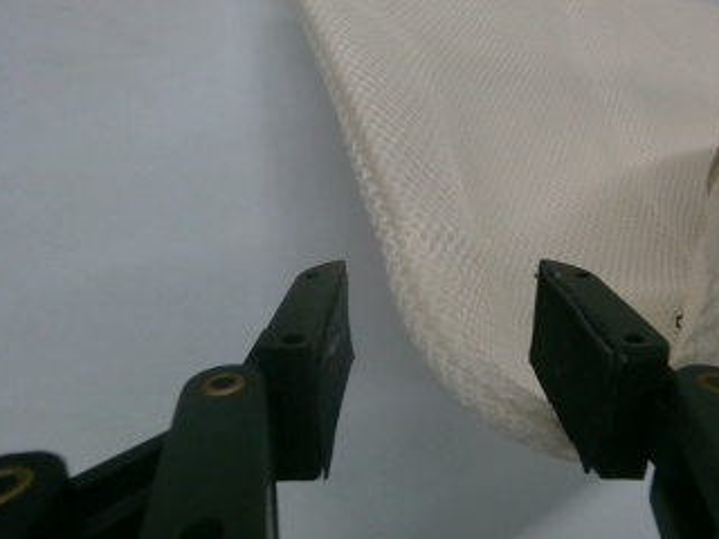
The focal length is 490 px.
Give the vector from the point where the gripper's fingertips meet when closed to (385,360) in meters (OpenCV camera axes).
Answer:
(-0.008, 0.028, 0.077)

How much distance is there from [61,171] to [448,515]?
0.656ft

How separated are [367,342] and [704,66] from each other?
0.933 feet

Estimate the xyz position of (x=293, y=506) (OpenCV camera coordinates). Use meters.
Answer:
(-0.022, 0.079, 0.164)

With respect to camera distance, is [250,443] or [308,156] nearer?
[250,443]

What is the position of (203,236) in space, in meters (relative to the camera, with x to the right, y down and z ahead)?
(-0.063, -0.013, 0.202)

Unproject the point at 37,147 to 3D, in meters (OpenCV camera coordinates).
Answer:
(-0.132, -0.050, 0.209)

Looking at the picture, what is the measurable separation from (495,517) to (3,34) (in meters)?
0.291

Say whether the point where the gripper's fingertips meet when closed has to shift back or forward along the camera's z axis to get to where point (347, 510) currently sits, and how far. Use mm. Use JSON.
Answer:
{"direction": "forward", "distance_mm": 53}

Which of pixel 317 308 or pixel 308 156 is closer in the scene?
pixel 317 308

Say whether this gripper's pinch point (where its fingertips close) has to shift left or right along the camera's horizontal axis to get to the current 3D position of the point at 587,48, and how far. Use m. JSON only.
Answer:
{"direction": "right", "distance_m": 0.117}

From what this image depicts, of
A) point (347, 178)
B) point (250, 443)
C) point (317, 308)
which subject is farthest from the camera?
point (347, 178)

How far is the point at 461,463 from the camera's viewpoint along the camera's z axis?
0.177 meters

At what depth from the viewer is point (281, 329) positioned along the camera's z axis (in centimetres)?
8.1

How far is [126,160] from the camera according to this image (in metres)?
0.212

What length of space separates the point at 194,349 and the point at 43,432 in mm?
51

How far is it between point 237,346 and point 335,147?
0.339 ft

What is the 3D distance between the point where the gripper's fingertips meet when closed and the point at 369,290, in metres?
0.090

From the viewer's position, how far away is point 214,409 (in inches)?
2.65

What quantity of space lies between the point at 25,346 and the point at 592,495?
0.690ft

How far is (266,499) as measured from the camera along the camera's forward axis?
0.175ft

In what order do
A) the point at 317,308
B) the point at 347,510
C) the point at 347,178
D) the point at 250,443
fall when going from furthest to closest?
the point at 347,178 > the point at 347,510 > the point at 317,308 > the point at 250,443

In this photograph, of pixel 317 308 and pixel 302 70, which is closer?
pixel 317 308

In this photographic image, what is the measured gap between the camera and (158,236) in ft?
0.653

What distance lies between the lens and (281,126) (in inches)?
9.09

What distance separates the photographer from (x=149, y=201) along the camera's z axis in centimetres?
20.5

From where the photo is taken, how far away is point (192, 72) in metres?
0.237
